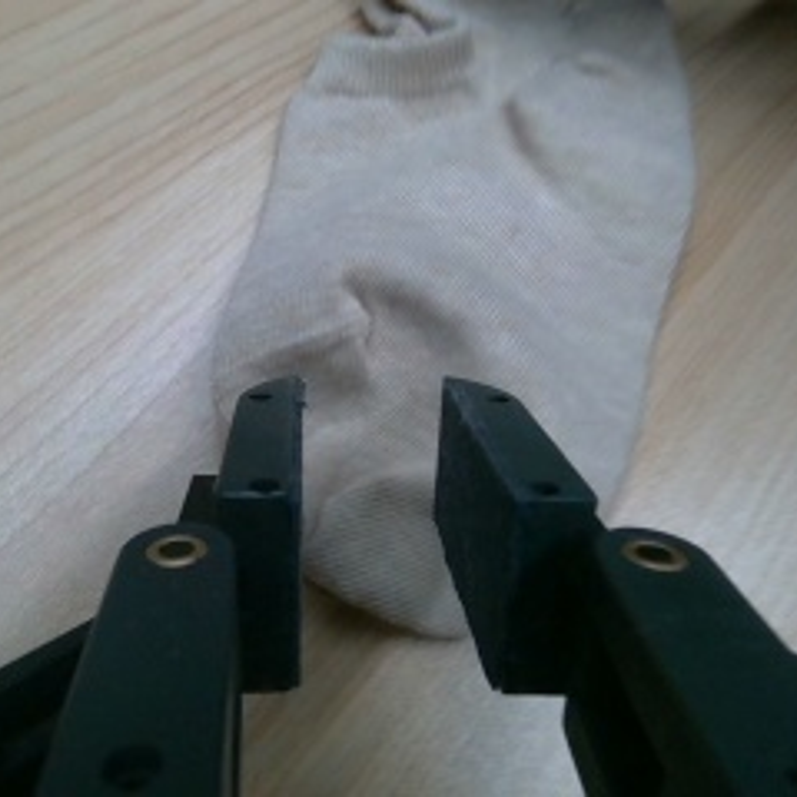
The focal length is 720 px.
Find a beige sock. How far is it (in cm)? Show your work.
Pixel: (466, 250)
Edges: (253, 247), (650, 345)
Size in the image = sqrt((650 - 253)**2 + (345 - 247)**2) = 409 px
True size ~ 7.9 cm
Depth = focal length * true size / size in the image = 720 * 7.9 / 409 = 13.9 cm
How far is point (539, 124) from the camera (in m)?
0.157
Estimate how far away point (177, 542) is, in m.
0.070
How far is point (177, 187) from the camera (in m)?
0.147
